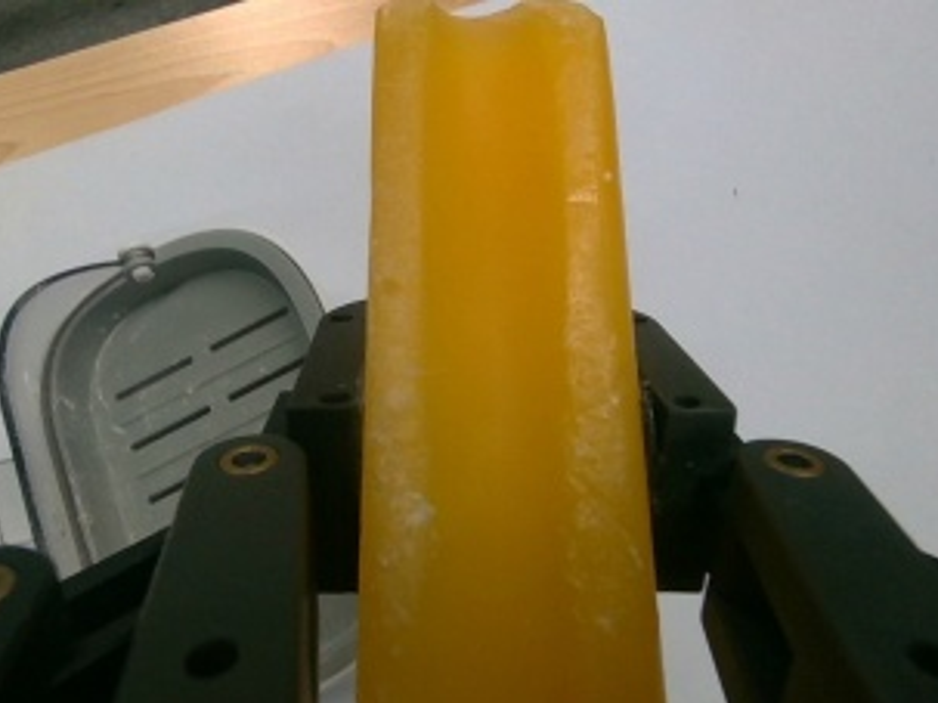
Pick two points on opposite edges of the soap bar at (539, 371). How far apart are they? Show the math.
Real size ~ 3.2 cm
Edges: (366, 371), (636, 371)
Apparent size = 636 - 366 = 270 px
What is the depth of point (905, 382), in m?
0.244
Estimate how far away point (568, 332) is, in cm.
7.9
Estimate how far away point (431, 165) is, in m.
0.086
